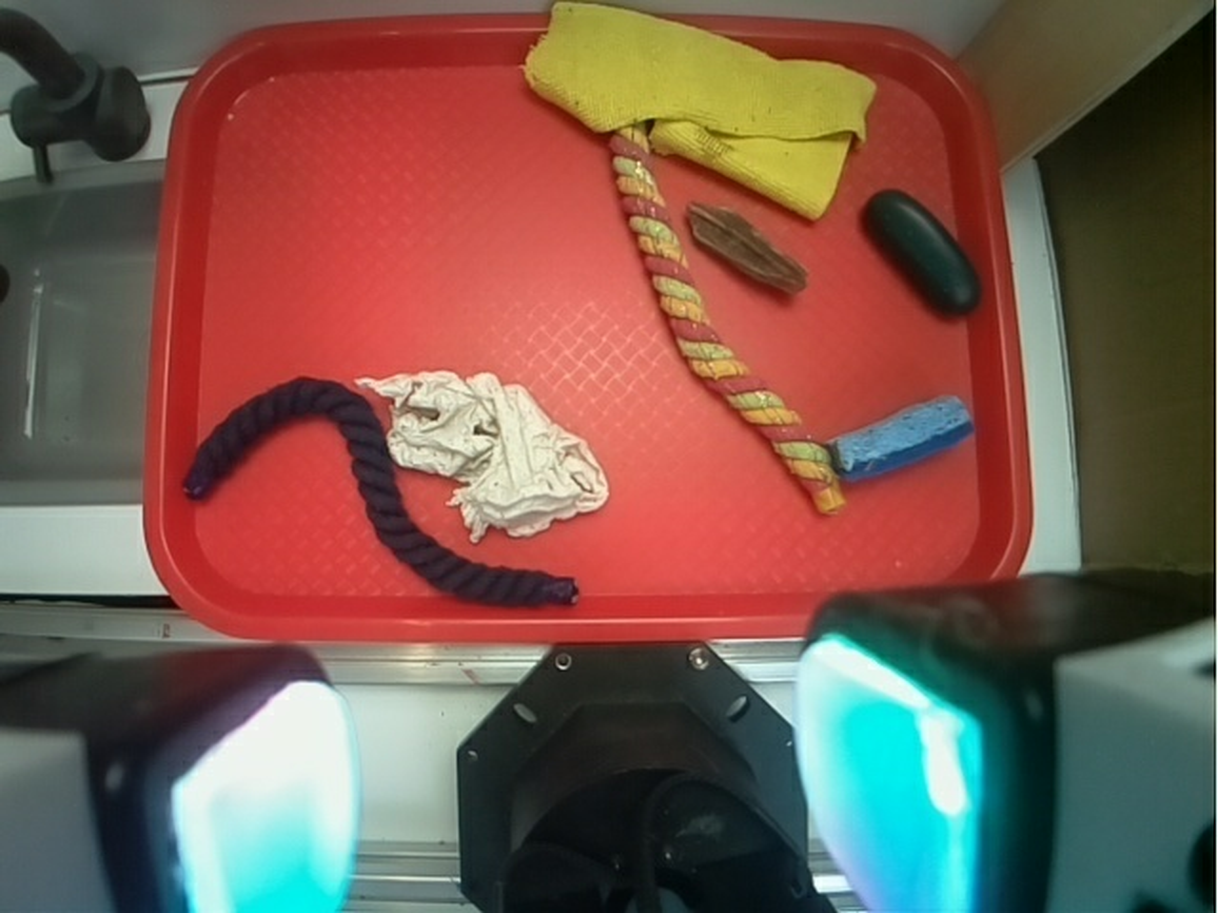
how far is the small blue block at pixel (899,438) from the crumpled white paper at pixel (497,455) in real life
Reply in plain English.
Best guess: 7.0 inches.

Is the small blue block's width under 2 inches? Answer yes or no.
yes

camera to the yellow cloth distance pls
Reply in plain English.
Approximately 11.1 inches.

